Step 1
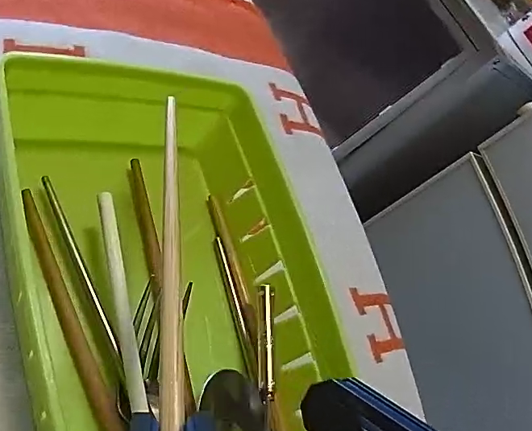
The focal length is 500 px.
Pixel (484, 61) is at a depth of 53.2 centimeters.
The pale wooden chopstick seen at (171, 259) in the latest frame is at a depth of 14.3 centimeters.
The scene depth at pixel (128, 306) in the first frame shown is 17.6 centimeters.
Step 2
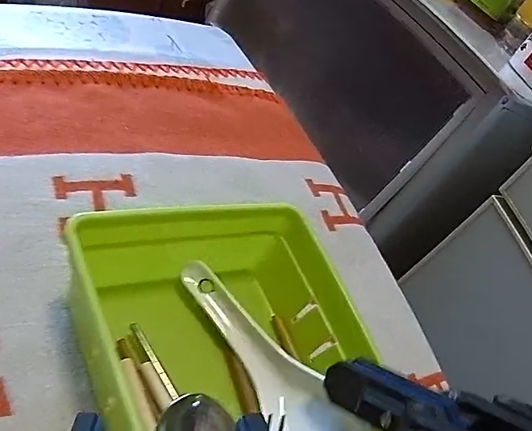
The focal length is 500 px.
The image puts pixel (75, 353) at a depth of 18.8 centimeters.
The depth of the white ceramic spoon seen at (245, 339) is 22.0 centimeters.
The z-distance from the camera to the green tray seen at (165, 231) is 20.8 centimeters.
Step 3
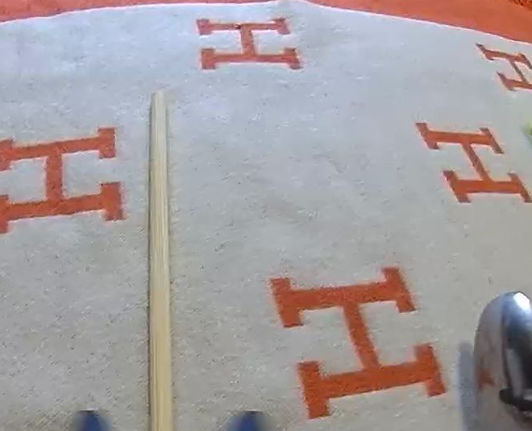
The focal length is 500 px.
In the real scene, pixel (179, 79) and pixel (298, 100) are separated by 5.0 centimeters, point to point.
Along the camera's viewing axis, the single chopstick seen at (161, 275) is 14.5 centimeters out.
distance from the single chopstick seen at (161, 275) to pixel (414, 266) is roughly 8.5 centimeters
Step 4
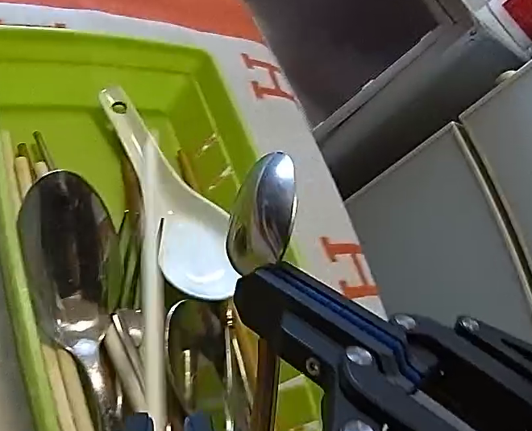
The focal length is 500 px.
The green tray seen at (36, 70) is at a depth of 20.5 centimeters.
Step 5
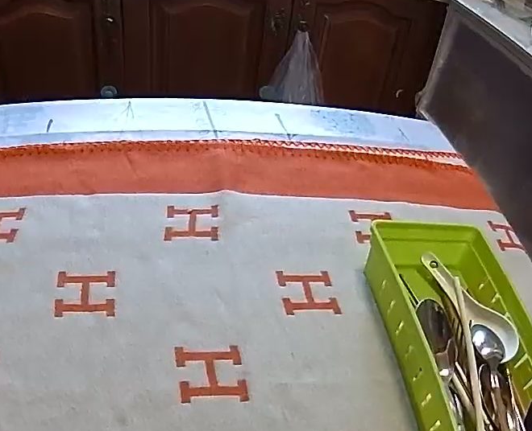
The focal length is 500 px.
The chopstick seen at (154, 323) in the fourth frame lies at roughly 17.3 centimeters from the camera.
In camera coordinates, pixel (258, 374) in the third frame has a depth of 13.2 centimeters.
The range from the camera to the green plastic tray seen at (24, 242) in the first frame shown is 12.9 centimeters.
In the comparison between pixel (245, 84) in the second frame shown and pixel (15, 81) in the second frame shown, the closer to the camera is pixel (15, 81) in the second frame shown.
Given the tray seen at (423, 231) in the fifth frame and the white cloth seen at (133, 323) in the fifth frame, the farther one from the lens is the tray.
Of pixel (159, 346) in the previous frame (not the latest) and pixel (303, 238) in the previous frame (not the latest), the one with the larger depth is pixel (303, 238) in the previous frame (not the latest).
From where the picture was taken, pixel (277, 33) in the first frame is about 79.6 centimeters away.
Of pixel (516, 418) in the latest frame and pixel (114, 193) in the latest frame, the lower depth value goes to pixel (516, 418) in the latest frame.
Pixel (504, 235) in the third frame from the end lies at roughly 18.5 centimeters from the camera.
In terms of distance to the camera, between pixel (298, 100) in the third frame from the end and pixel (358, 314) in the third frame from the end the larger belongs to pixel (298, 100) in the third frame from the end.
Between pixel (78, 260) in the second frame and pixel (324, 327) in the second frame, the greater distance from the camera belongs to pixel (324, 327) in the second frame.
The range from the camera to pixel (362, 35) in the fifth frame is 111.7 centimeters.
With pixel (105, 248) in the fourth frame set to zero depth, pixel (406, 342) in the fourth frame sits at -4.0 centimeters.
